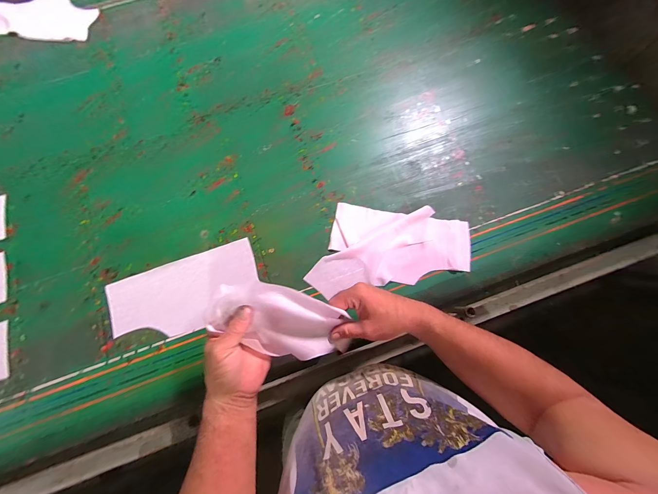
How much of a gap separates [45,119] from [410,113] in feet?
3.063

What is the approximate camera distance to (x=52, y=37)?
81.4 centimetres

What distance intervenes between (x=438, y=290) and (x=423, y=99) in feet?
1.601

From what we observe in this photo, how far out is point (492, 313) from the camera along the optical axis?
596 mm

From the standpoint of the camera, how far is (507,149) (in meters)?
0.689

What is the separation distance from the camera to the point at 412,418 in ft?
1.117

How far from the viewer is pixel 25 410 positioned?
0.541 m

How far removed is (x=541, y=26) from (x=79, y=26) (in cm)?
130.8

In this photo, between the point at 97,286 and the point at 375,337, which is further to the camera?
the point at 97,286

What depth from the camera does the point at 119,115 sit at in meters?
0.735

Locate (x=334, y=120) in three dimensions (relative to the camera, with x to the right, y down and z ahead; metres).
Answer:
(0.015, -0.315, 0.708)

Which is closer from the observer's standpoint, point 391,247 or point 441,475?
point 441,475

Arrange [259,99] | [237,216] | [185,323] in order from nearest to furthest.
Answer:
[185,323] → [237,216] → [259,99]

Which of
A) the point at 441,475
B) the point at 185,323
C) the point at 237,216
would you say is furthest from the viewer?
the point at 237,216

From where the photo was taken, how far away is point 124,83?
761mm

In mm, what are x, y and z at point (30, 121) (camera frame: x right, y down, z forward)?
(-764, -320, 725)

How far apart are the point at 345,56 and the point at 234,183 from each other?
0.471 m

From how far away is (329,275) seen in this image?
1.976 feet

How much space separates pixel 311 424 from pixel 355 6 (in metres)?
1.047

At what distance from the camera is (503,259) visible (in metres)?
0.617

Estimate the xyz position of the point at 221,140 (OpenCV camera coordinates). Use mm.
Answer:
(-267, -264, 702)

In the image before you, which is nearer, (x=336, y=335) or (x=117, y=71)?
(x=336, y=335)

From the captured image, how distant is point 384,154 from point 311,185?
0.197 metres
